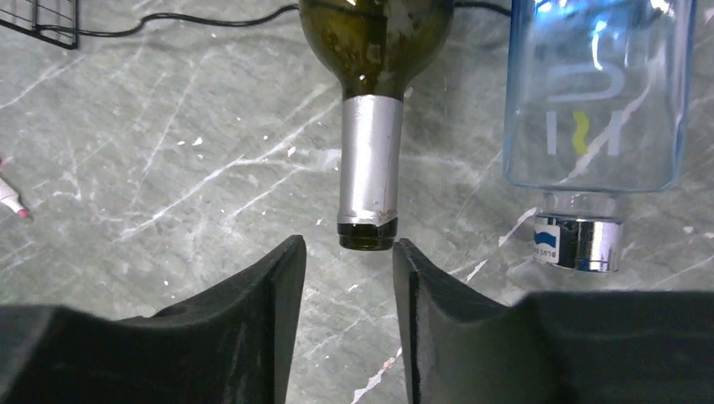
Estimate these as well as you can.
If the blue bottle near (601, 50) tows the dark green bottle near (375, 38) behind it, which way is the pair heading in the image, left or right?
Right.
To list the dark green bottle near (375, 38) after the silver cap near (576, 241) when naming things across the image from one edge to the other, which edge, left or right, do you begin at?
Right.
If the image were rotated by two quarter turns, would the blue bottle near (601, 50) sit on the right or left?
Left.
